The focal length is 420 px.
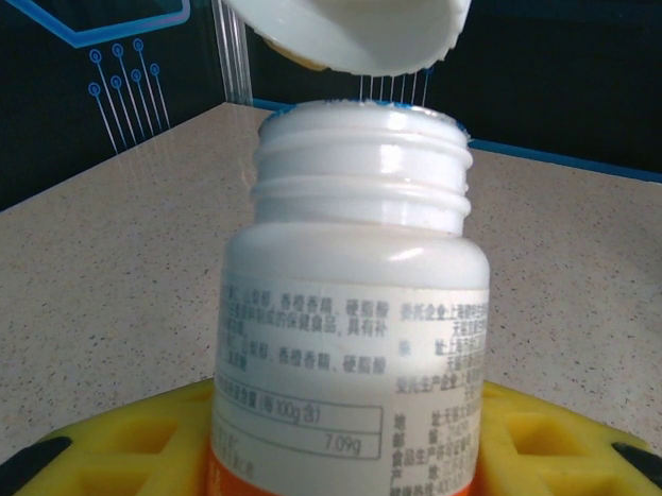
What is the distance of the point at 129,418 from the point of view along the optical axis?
68 mm

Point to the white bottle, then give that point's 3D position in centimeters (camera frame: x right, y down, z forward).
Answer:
(357, 311), at (0.3, 0.8, 5.0)

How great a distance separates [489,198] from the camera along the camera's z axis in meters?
0.500

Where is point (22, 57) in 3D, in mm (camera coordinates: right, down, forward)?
(-363, -224, 481)

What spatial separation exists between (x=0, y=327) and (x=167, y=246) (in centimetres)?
15.2

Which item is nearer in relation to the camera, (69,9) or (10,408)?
(10,408)

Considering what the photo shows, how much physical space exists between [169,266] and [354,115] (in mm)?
383

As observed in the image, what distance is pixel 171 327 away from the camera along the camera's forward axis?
0.340 metres

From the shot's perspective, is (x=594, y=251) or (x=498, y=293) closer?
(x=498, y=293)

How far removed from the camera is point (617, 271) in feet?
1.286

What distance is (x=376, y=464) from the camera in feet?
0.159

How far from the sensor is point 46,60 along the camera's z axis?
1.649 ft

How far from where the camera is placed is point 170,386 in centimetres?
29.6

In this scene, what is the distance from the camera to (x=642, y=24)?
0.491 m

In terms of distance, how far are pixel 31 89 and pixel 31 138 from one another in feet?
0.193

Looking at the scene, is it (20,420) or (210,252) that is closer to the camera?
(20,420)

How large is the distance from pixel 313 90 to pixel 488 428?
75.4cm

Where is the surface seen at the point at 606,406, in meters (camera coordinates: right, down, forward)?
(0.189, 0.109, 0.282)
